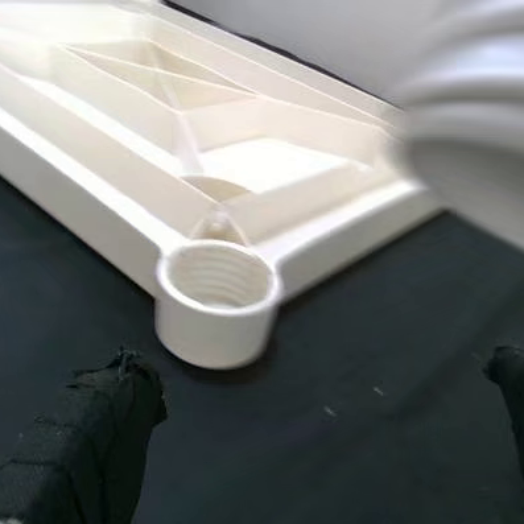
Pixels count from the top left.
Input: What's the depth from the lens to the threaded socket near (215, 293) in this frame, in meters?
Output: Approx. 0.242 meters
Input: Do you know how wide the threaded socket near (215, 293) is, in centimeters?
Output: Approx. 5.0 centimeters
